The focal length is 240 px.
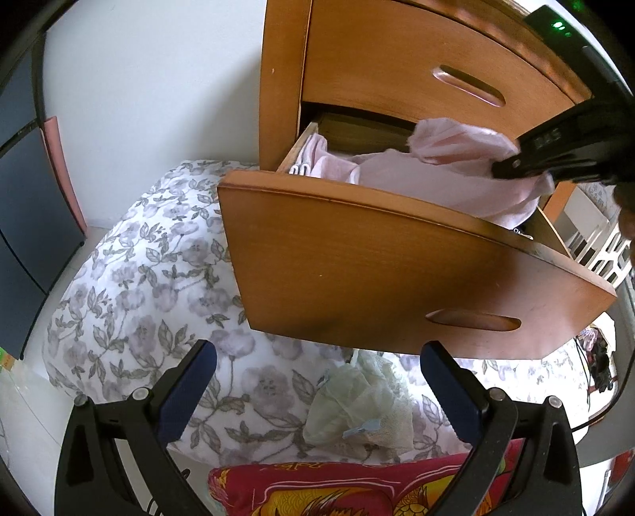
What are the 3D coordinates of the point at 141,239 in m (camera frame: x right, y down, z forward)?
(-0.385, -0.075, 0.431)

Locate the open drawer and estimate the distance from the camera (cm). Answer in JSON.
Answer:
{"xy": [397, 270], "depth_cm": 13.0}

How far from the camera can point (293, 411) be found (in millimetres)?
275

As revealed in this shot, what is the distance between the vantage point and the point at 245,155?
672 mm

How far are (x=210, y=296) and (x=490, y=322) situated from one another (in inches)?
14.81

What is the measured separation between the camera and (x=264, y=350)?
324 millimetres

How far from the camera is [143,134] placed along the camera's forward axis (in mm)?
618

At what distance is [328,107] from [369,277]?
322 millimetres

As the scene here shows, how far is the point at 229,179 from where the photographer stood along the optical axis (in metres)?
0.106

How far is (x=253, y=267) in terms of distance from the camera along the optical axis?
0.145 meters

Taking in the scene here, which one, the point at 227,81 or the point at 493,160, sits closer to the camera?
the point at 493,160

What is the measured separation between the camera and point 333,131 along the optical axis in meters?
0.343

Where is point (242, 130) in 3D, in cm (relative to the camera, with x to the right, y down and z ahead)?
(-21.9, -42.2, 60.8)

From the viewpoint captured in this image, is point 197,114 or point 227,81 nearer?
point 227,81

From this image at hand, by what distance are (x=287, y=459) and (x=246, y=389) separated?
0.353 ft

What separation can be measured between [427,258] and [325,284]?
63 mm

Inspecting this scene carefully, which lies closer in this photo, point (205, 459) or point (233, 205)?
point (233, 205)

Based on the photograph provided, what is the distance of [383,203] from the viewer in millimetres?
104
